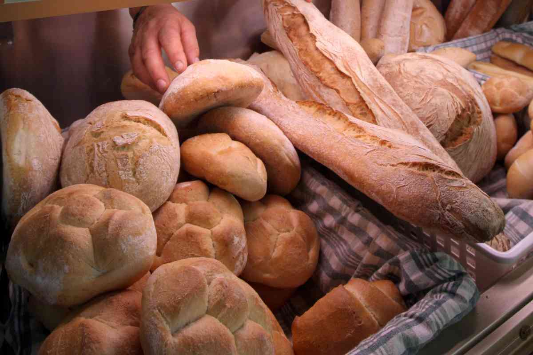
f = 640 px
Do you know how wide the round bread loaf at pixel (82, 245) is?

157 mm.

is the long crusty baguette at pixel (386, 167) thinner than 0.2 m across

Yes.

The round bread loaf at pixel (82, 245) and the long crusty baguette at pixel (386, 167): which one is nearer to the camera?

The round bread loaf.

